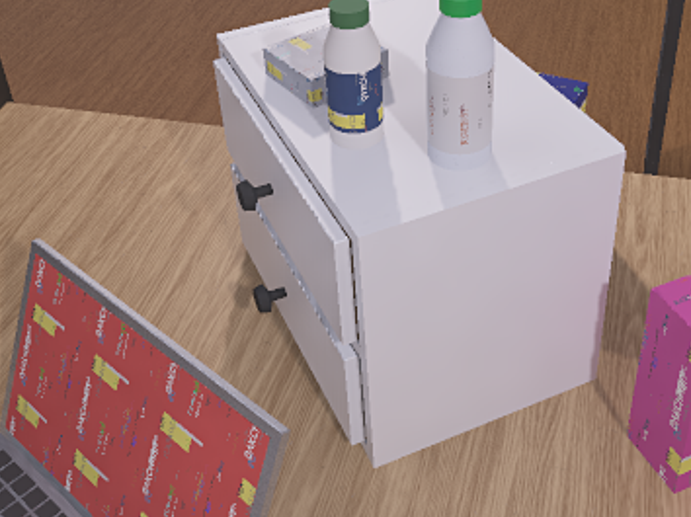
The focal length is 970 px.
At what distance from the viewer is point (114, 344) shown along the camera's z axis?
29.73 inches

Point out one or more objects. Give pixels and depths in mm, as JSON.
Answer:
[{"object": "bottle", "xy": [459, 80], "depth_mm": 674}]

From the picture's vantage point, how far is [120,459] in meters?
0.77

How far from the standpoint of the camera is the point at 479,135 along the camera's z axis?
0.71 meters

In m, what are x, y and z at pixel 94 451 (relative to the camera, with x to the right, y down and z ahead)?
(-0.198, 0.152, 0.788)

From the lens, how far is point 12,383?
2.820 ft

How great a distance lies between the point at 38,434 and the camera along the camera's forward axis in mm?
841

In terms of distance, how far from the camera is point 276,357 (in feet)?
3.10

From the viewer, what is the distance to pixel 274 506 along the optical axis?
0.82 m

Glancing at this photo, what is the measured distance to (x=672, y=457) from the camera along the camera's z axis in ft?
2.58

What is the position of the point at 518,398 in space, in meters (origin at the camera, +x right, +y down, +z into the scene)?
(0.153, 0.124, 0.867)
